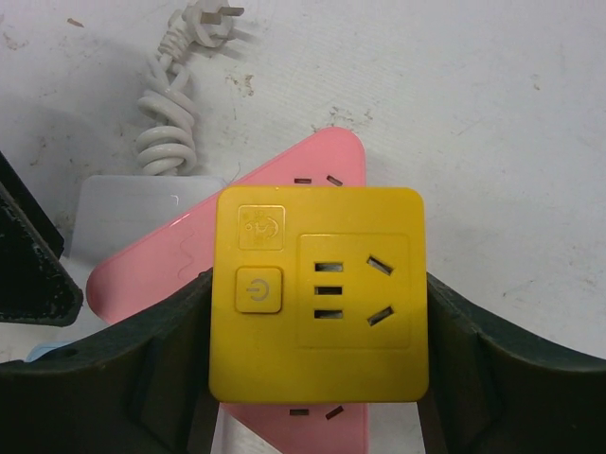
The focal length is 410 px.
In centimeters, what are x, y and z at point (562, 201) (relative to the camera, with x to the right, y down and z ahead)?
(15.4, -1.5, 23.3)

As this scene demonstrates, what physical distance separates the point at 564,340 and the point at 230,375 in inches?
7.76

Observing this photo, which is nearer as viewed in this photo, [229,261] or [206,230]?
[229,261]

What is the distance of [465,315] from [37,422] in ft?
0.271

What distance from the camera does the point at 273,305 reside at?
0.352ft

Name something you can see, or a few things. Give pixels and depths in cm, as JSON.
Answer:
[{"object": "yellow cube plug", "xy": [318, 285], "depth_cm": 10.9}]

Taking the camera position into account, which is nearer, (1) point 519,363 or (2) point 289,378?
(1) point 519,363

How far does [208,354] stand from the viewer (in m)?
0.113

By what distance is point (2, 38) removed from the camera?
281 millimetres

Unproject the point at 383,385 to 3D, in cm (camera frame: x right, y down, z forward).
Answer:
(2.0, 4.0, 10.2)

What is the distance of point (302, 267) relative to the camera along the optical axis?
4.33 inches

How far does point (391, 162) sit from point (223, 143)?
0.336ft

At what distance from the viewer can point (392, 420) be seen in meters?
0.211

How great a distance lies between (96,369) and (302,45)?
9.89 inches

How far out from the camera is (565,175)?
0.237 m

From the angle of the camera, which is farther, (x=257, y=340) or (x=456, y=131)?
(x=456, y=131)

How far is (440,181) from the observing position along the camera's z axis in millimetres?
241

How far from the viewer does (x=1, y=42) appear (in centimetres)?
28.1
